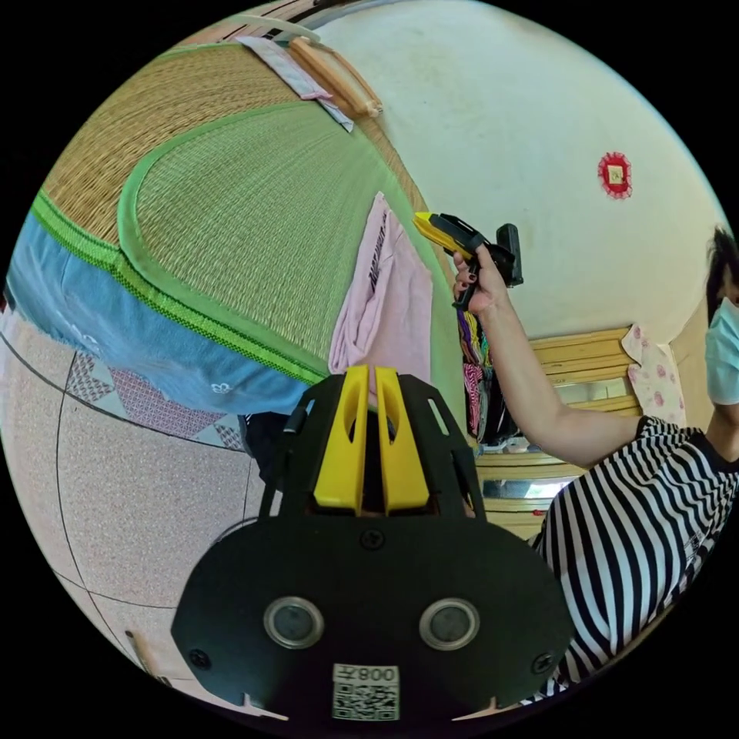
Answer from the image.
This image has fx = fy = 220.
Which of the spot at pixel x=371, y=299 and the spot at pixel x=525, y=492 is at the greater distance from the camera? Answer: That would be the spot at pixel x=525, y=492.
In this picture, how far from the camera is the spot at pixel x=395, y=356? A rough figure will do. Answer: It's 52 cm away.
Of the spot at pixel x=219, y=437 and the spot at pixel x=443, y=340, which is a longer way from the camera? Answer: Farther: the spot at pixel x=443, y=340
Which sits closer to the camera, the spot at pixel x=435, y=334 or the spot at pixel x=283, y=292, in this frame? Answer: The spot at pixel x=283, y=292 is nearer.
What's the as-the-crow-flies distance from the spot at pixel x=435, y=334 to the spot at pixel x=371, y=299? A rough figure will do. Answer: My estimate is 56 cm.
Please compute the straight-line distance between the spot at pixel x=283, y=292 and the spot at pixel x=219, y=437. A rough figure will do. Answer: It comes to 92 cm.
